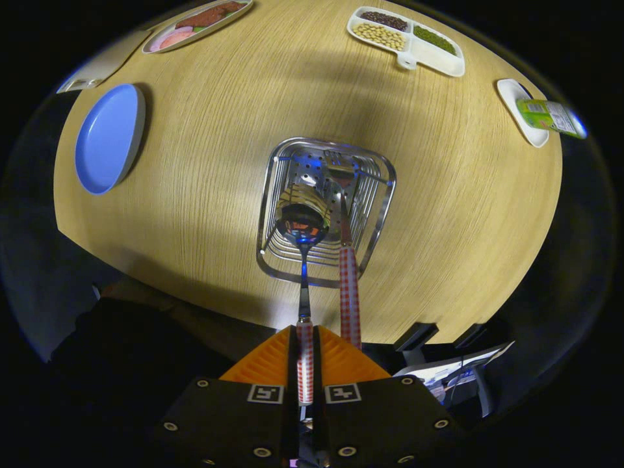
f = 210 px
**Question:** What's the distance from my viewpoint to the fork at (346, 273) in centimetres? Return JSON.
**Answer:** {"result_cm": 14.8}

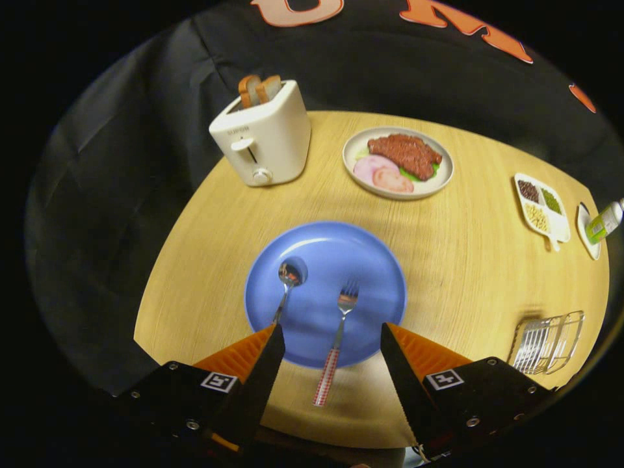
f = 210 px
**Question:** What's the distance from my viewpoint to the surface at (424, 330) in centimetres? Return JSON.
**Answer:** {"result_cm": 21.0}

